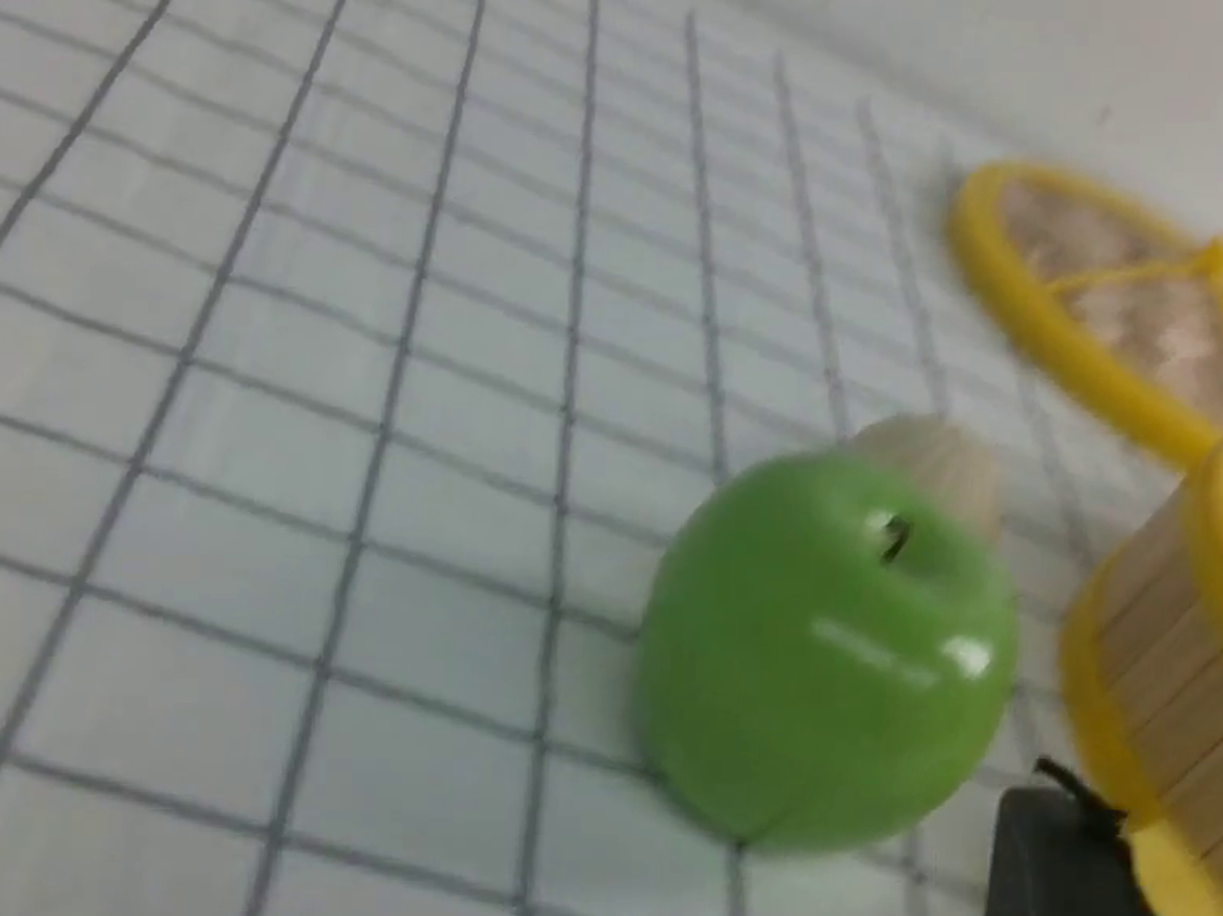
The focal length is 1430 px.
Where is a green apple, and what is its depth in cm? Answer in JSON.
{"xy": [829, 617], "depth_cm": 27.3}
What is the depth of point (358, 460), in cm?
33.7
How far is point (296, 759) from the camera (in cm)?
26.8
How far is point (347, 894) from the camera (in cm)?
25.3
